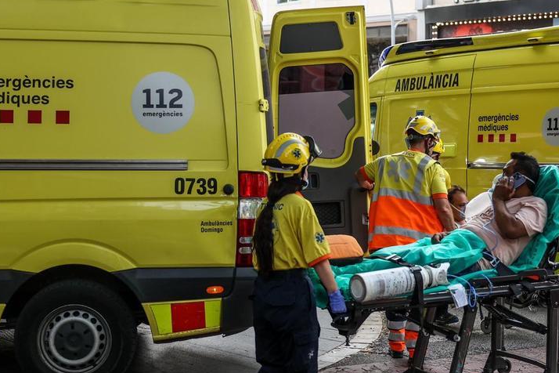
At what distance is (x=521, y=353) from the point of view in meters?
7.62

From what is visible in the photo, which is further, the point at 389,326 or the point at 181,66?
the point at 389,326

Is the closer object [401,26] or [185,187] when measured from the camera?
[185,187]

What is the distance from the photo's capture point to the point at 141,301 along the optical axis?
6.39 meters

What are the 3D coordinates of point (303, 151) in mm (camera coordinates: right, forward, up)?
(122, 5152, 178)

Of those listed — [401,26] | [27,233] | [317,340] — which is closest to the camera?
[317,340]

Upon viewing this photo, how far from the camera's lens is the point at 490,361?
6.11 m

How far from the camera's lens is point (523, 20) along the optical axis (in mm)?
37905

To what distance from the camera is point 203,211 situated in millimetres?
6375

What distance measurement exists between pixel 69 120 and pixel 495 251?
9.03 feet

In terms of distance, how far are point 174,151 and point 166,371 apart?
1.74 metres

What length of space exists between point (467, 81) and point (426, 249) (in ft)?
15.9

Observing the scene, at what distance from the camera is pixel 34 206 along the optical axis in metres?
6.32

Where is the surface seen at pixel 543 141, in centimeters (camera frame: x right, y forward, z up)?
(245, 924, 42)

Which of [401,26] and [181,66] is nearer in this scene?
[181,66]

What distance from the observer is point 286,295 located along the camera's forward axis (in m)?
5.10

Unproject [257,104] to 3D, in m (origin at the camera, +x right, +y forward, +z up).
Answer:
(-0.14, 6.42, 0.52)

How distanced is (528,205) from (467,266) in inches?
25.3

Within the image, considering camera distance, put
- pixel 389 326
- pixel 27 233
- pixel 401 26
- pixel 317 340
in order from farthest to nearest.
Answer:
pixel 401 26 → pixel 389 326 → pixel 27 233 → pixel 317 340

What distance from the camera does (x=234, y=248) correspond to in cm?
642

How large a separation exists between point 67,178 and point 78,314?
33.5 inches

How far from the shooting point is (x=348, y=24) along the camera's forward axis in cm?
991

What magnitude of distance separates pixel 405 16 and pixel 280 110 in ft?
111
